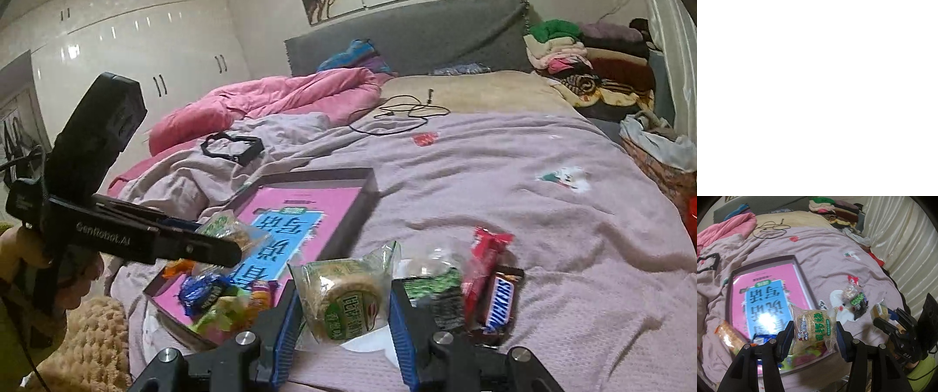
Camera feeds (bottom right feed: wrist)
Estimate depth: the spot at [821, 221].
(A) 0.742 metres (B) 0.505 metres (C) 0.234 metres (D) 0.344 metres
(A) 0.742 metres
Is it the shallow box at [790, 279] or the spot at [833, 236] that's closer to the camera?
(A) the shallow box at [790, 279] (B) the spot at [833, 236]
(A) the shallow box at [790, 279]
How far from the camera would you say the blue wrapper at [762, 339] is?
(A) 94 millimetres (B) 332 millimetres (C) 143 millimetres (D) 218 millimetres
(C) 143 millimetres
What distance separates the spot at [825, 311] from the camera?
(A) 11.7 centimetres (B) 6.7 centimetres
(A) 11.7 centimetres
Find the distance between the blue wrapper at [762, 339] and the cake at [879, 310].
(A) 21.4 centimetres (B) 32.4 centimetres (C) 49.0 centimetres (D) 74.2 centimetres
(A) 21.4 centimetres
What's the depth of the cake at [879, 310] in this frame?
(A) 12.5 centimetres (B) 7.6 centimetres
(A) 12.5 centimetres
